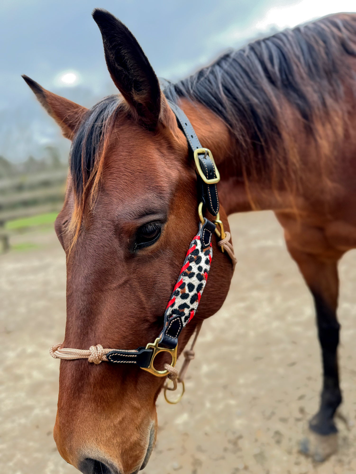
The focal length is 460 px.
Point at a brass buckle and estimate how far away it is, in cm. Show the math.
Location: (154, 355)
Edges: (155, 375), (160, 338)
Size in pixels = √((160 - 155)² + (375 - 338)²) = 37 px
True size ≈ 7.0 cm
Depth = focal length × true size / size in pixels = 460 × 7.0 / 37 = 87.0 cm
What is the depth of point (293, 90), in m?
1.087
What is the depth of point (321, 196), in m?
1.168
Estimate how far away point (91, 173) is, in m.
0.841
